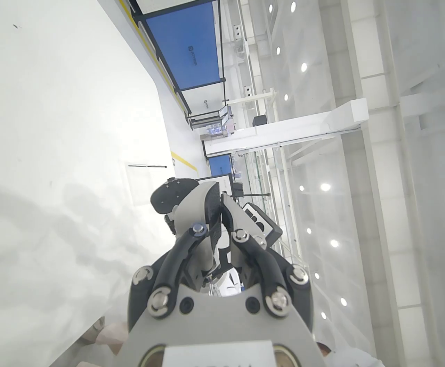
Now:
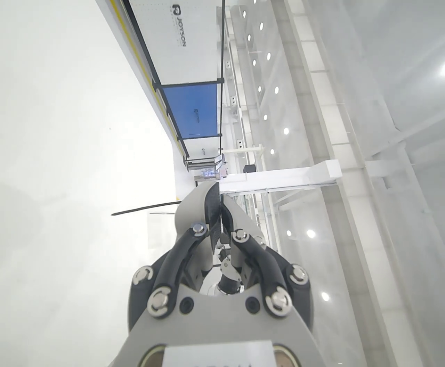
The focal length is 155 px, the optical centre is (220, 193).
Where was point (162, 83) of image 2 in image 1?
[143, 12]
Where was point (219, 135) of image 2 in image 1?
[222, 79]
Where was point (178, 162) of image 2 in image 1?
[180, 120]
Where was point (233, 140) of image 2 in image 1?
[240, 87]
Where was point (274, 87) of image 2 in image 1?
[290, 3]
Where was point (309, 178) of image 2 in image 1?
[328, 125]
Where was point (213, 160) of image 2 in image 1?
[218, 113]
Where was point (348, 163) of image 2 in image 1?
[378, 102]
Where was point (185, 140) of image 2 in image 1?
[183, 92]
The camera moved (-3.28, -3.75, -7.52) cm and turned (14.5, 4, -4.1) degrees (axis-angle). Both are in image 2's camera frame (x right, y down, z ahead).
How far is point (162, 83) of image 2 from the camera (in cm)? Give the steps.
Same point in image 1: (143, 12)
Lens distortion: too large to triangulate
Depth by eye ≈ 198.0 cm
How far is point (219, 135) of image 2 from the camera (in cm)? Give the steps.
Same point in image 1: (222, 79)
Lens distortion: small
Corrected for the turn = (222, 79) rotated by (-14.5, -4, 4.1) degrees = (217, 131)
Parallax in y = 131 − 135 = -4 px, too small to triangulate
Depth by eye ≈ 313.8 cm
